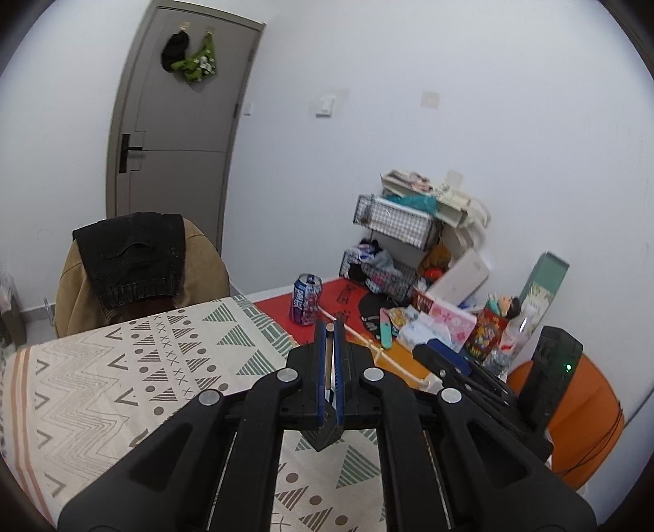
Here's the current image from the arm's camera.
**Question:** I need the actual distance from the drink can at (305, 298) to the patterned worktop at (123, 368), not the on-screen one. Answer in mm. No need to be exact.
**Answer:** around 413 millimetres

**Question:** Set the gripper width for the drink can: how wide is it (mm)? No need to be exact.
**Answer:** around 59 millimetres

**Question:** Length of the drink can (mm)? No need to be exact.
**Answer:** around 122 millimetres

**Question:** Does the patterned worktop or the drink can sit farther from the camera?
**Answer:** the drink can

